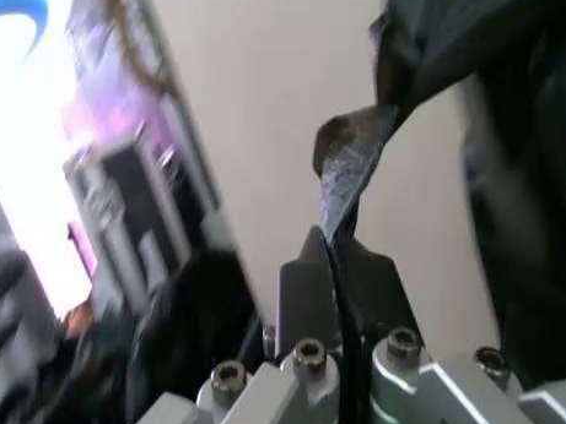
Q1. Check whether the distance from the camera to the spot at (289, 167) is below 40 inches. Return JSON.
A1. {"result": true}

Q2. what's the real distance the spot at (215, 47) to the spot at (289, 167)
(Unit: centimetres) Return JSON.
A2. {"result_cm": 18.2}

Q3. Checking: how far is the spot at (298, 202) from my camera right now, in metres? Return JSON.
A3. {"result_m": 0.562}

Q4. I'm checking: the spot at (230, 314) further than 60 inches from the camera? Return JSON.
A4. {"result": false}

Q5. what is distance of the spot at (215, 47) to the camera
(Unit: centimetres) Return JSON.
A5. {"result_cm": 60.7}

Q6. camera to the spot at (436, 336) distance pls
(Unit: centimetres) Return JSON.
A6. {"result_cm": 44.2}

